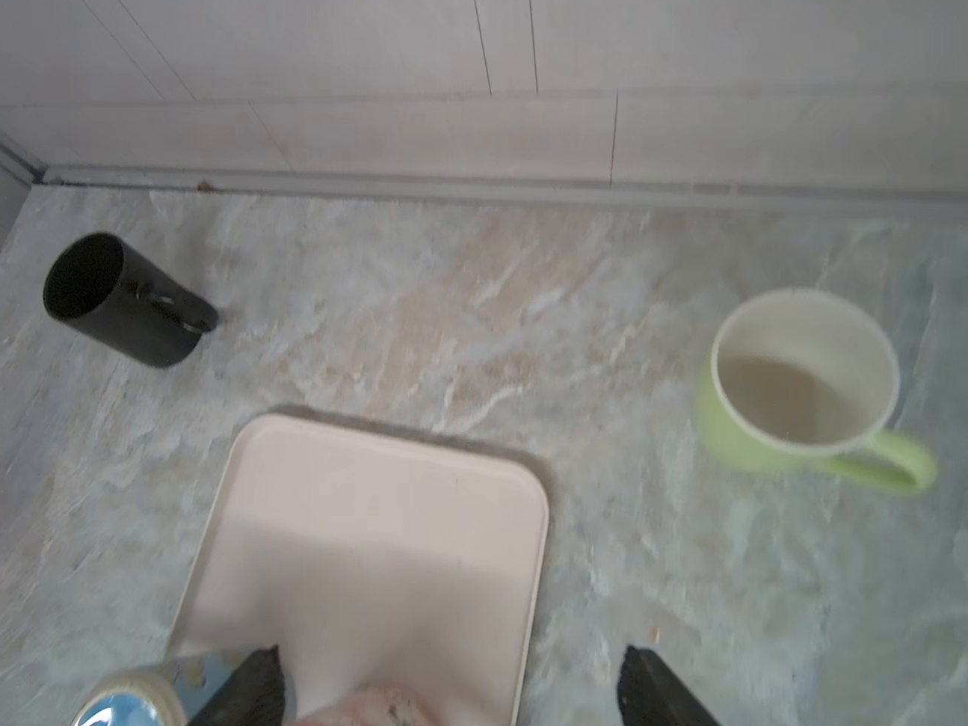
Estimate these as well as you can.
Which way should the wrist camera pan, left or right, to bring the black mug to the middle of the image? Left.
If this photo were rotated 180 degrees, would the black mug end up left of centre? No.
